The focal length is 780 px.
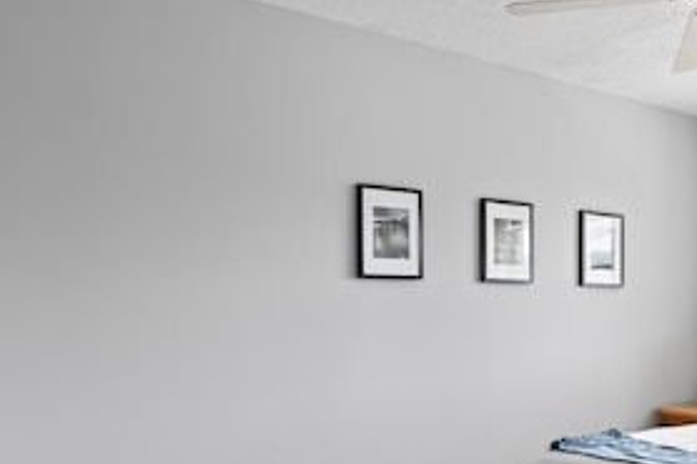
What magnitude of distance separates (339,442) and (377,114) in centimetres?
150

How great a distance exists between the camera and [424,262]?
12.2ft

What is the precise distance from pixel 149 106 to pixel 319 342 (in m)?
1.16

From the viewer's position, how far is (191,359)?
323 centimetres

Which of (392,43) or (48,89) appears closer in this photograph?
(48,89)

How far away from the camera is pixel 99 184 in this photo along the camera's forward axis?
3.15 m

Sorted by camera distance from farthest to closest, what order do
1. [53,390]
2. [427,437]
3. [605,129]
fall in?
[605,129] → [427,437] → [53,390]

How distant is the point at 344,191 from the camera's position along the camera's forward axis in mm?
3595

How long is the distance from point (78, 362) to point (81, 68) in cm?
107

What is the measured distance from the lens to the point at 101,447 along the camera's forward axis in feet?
10.0

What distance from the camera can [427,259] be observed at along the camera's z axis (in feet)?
12.3

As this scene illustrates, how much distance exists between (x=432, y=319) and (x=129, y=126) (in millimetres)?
1552

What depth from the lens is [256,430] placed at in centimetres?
332

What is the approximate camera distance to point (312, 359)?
3.46 meters

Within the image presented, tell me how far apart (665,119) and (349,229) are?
7.66 feet

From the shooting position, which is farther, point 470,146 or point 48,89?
point 470,146

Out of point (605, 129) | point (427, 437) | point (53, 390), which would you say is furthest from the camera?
point (605, 129)

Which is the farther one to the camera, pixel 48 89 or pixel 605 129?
pixel 605 129

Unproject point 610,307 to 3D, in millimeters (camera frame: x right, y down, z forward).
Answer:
(1517, 433, 4321)

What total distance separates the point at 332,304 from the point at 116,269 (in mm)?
887

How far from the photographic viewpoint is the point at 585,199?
427 centimetres

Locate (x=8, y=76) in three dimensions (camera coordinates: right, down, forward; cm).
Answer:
(-114, -53, 306)

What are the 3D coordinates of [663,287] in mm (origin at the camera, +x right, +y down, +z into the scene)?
(1932, 334, 4537)
